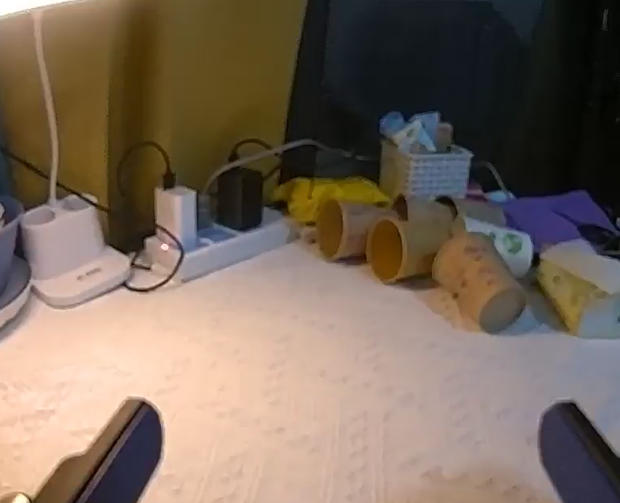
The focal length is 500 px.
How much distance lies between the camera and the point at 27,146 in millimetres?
460

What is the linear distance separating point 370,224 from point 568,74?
1030 millimetres

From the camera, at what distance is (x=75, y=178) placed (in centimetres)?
50.3

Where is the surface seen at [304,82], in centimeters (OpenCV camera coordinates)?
(-1.0, -24.1, 67.7)

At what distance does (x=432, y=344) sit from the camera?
44.3 cm

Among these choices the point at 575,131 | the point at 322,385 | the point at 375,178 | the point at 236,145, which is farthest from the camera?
the point at 575,131

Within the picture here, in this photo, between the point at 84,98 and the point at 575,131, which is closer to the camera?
the point at 84,98

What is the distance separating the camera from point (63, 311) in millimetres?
444

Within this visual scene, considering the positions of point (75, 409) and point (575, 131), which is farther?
point (575, 131)

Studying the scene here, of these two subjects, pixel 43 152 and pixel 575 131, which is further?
pixel 575 131

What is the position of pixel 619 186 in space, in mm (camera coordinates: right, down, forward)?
(914, -206, 1253)

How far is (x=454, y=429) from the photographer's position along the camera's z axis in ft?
1.103

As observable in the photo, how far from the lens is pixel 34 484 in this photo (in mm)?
252

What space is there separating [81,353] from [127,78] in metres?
0.301

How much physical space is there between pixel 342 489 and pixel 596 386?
26.1 cm

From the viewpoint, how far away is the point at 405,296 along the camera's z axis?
0.527m

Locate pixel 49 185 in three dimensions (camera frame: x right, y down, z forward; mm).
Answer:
(-287, -75, 487)

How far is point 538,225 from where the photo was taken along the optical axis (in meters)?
0.656

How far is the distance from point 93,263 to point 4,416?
23.5 cm

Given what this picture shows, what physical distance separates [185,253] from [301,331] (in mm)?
170

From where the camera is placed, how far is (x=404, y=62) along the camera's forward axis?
79.8 cm

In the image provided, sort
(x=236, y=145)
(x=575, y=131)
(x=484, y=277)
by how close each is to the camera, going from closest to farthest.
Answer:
(x=484, y=277)
(x=236, y=145)
(x=575, y=131)

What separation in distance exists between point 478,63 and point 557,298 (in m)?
0.637
